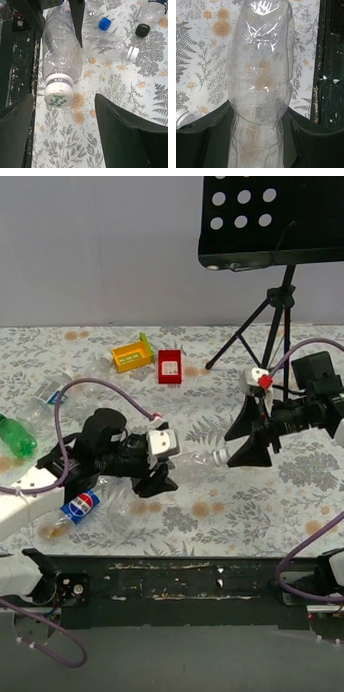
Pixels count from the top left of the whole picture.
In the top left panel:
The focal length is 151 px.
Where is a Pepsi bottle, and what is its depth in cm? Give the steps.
Location: (151, 3)
Endpoints: (143, 3), (164, 14)
Size in the image = sqrt((164 - 143)^2 + (14 - 3)^2) = 24 px
Real size ≈ 5.6 cm
Depth = focal length * real size / size in the image = 151 * 5.6 / 24 = 35.2 cm
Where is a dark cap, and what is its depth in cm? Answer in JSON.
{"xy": [142, 30], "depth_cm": 36.0}
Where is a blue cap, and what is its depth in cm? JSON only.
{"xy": [105, 23], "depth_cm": 38.0}
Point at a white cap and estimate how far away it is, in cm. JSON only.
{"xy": [132, 52], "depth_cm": 33.7}
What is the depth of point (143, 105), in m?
0.338
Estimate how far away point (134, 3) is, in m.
0.429
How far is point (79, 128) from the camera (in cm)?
35.6
